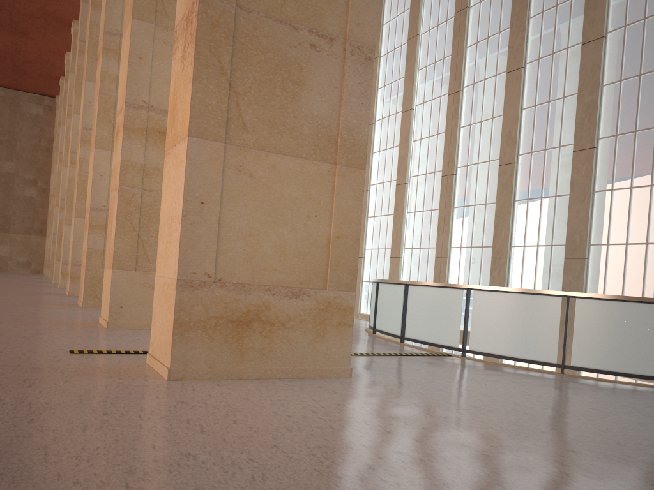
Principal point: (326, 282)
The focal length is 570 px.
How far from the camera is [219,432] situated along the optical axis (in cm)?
568

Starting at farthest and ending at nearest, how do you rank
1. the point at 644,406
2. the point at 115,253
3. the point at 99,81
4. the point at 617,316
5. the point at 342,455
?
1. the point at 99,81
2. the point at 115,253
3. the point at 617,316
4. the point at 644,406
5. the point at 342,455

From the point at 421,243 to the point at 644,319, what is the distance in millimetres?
14413

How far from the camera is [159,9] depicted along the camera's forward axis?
14235 millimetres

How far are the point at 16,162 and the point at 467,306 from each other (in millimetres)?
53609

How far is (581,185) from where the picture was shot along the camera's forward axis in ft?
59.4

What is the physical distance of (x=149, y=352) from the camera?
10.4 m

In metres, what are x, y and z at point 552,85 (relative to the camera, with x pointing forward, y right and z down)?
(19.57, 7.82, -6.82)

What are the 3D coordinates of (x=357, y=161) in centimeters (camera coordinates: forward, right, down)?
(947, 52, -202)

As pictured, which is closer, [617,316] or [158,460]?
[158,460]

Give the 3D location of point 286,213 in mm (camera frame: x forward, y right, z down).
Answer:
(8920, -640, -1084)

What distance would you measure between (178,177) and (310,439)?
4660 mm

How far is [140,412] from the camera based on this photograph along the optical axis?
244 inches

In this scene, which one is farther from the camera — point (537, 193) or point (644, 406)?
point (537, 193)

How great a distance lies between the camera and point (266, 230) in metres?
8.77

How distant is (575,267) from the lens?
18099 mm

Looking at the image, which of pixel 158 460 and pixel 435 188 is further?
pixel 435 188

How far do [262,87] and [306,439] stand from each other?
5505 millimetres

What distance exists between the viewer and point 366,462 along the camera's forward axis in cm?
508

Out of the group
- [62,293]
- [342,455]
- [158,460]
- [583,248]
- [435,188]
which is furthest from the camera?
[62,293]

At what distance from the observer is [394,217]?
89.2 ft

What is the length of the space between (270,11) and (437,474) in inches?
282

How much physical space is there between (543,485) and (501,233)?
17.2 meters
